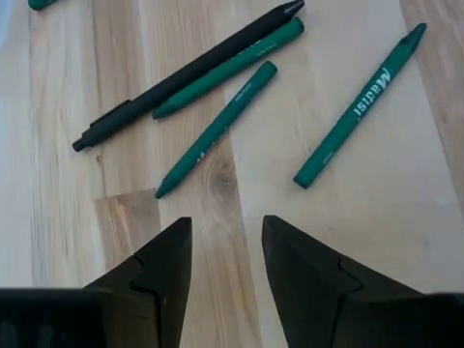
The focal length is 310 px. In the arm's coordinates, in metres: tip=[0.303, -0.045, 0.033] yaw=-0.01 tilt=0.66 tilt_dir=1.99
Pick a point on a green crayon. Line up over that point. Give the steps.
Green crayon: at (282, 37)
Going straight down, the gripper lands at: (249, 237)
Error right in the image ≈ 0.022 m
Error up in the image ≈ 0.095 m
Image right, in the arm's axes = (cos(yaw), sin(yaw)) = (cos(-0.01), sin(-0.01)) = (1.000, -0.010)
Image up, in the arm's axes = (-sin(yaw), cos(yaw)) = (0.010, 1.000)
Move = error right × image right + error up × image up = 0.022 × (1.000, -0.010) + 0.095 × (0.010, 1.000) = (0.023, 0.095) m
Goal = tip + move = (0.303, -0.045) + (0.023, 0.095) = (0.326, 0.050) m
Distance to move = √(0.023² + 0.095²) = 0.098 m
Lined up before moving (within 0.02 m)? 0.098 ≥ 0.02, so no
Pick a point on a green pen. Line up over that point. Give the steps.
Green pen: at (401, 54)
Going straight down, the gripper lands at: (249, 237)
Error right in the image ≈ 0.071 m
Error up in the image ≈ 0.077 m
Image right, in the arm's axes = (cos(yaw), sin(yaw)) = (cos(-0.01), sin(-0.01)) = (1.000, -0.010)
Image up, in the arm's axes = (-sin(yaw), cos(yaw)) = (0.010, 1.000)
Move = error right × image right + error up × image up = 0.071 × (1.000, -0.010) + 0.077 × (0.010, 1.000) = (0.072, 0.076) m
Goal = tip + move = (0.303, -0.045) + (0.072, 0.076) = (0.375, 0.031) m
Distance to move = √(0.072² + 0.076²) = 0.105 m
Lined up before moving (within 0.02 m)? 0.105 ≥ 0.02, so no
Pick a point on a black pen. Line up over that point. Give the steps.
Black pen: at (122, 116)
Going straight down, the gripper lands at: (249, 237)
Error right in the image ≈ -0.067 m
Error up in the image ≈ 0.066 m
Image right, in the arm's axes = (cos(yaw), sin(yaw)) = (cos(-0.01), sin(-0.01)) = (1.000, -0.010)
Image up, in the arm's axes = (-sin(yaw), cos(yaw)) = (0.010, 1.000)
Move = error right × image right + error up × image up = -0.067 × (1.000, -0.010) + 0.066 × (0.010, 1.000) = (-0.066, 0.067) m
Goal = tip + move = (0.303, -0.045) + (-0.066, 0.067) = (0.237, 0.022) m
Distance to move = √((-0.066)² + 0.067²) = 0.094 m
Lined up before moving (within 0.02 m)? 0.094 ≥ 0.02, so no
